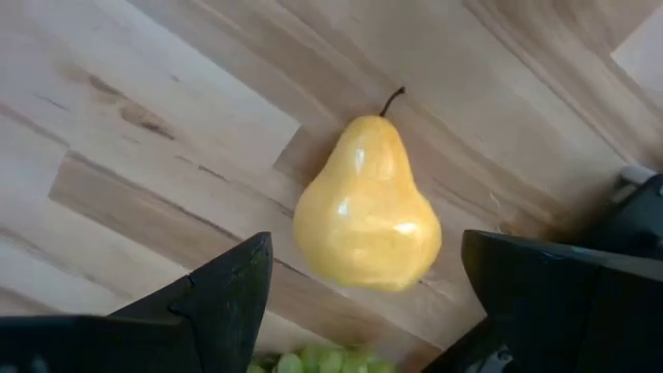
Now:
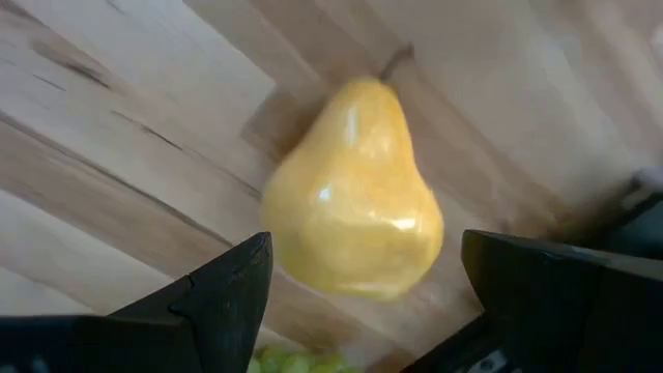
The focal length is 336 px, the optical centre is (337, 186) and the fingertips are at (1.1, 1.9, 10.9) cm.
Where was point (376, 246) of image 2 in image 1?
[383, 248]
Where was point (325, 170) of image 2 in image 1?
[341, 190]
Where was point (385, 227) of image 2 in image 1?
[390, 232]
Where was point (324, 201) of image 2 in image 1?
[341, 215]
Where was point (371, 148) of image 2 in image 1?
[376, 170]
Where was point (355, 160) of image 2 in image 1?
[364, 180]
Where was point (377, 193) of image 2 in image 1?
[382, 205]
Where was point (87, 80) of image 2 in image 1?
[157, 134]
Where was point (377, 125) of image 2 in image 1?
[379, 151]
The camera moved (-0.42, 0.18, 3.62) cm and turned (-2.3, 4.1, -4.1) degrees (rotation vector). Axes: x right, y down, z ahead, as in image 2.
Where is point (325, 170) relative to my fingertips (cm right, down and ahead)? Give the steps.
Same point in image 1: (341, 190)
Lens distortion: small
Corrected for the turn = (341, 190) rotated by (2.3, -4.1, 4.1) degrees = (317, 176)
Parallax in x = 317 − 325 = -8 px, too small to triangulate
Depth ≈ 11.0 cm
Right of the camera = (x − centre x) × depth ÷ focal length = (325 − 337) × 11.0 ÷ 336 = -0.4 cm
Down from the camera = (y − centre y) × depth ÷ focal length = (170 − 186) × 11.0 ÷ 336 = -0.5 cm
From the fingertips = (right, down, depth) − fingertips = (-0.4, -0.5, 11.0) − (1.1, 1.9, 10.9) = (-1.5, -2.4, 0.1) cm
Is that point where the fingertips would close? no
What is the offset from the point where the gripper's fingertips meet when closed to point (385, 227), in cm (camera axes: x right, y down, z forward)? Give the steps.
Same point in image 1: (390, 232)
Lens distortion: small
Corrected for the turn = (390, 232) rotated by (2.3, -4.1, 4.1) degrees = (363, 221)
Parallax in x = 363 − 385 = -22 px
Pixels from centre = 363 − 337 = 26 px
Depth = (focal length × move right − pixels from centre × move ahead) ÷ parallax = (336 × (-0.42) − 26 × 3.62) ÷ (-22) = (-141.12 − 94.12) ÷ (-22) = -235.24 ÷ (-22) = 10.7 cm
Right of the camera = (x − centre x) × depth ÷ focal length = (385 − 337) × 10.7 ÷ 336 = 1.5 cm
Down from the camera = (y − centre y) × depth ÷ focal length = (227 − 186) × 10.7 ÷ 336 = 1.3 cm
From the fingertips = (right, down, depth) − fingertips = (1.5, 1.3, 10.7) − (1.1, 1.9, 10.9) = (0.4, -0.6, -0.2) cm
Is that point where the fingertips would close? yes
